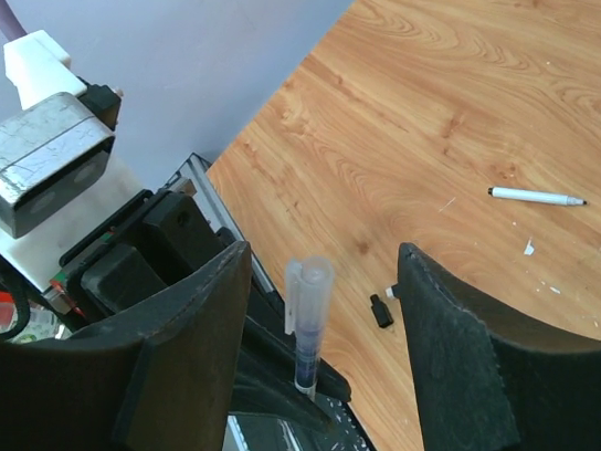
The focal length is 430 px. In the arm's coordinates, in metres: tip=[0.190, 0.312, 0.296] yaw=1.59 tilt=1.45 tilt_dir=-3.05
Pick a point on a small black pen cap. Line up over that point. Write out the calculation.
Small black pen cap: pixel (382, 311)
Going straight down, the gripper lands at: (503, 372)
Offset right in the picture: about -0.102 m
Offset up in the picture: about 0.066 m
Picture right, in the arm's axes = (cos(yaw), sin(yaw)) = (cos(1.59), sin(1.59)) = (-0.019, 1.000)
Picture up, in the arm's axes = (-sin(yaw), cos(yaw)) = (-1.000, -0.019)
Move = offset right * picture right + offset up * picture up = -0.102 * (-0.019, 1.000) + 0.066 * (-1.000, -0.019) = (-0.064, -0.103) m
Goal = tip + move = (0.190, 0.312) + (-0.064, -0.103) = (0.126, 0.209) m
Distance to move = sqrt((-0.064)^2 + (-0.103)^2) = 0.121 m
Lined up to begin with (within 0.02 m)? 0.121 >= 0.02, so no
